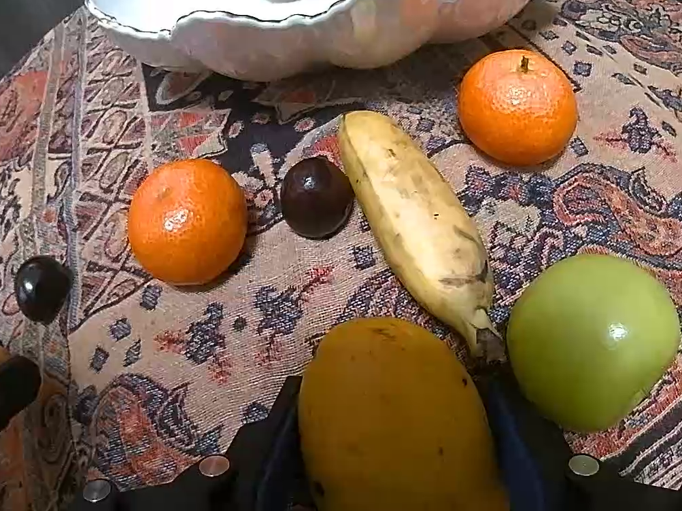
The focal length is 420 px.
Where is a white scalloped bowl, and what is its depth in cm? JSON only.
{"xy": [324, 31], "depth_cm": 12.7}
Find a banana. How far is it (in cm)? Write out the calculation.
Position in the image: (419, 221)
Edges: (386, 261), (465, 210)
Span in pixels = √((465 − 386)² + (261 − 210)²) = 94 px
Physical span ≈ 2.9 cm
Depth = focal length × physical span / span in pixels = 420 × 2.9 / 94 = 13.0 cm
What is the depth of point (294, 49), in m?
0.138
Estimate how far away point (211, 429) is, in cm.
12.2
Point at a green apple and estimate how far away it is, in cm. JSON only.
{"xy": [593, 340], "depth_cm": 9.1}
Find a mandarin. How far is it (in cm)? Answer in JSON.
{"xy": [188, 221], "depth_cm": 12.2}
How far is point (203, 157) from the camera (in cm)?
17.3
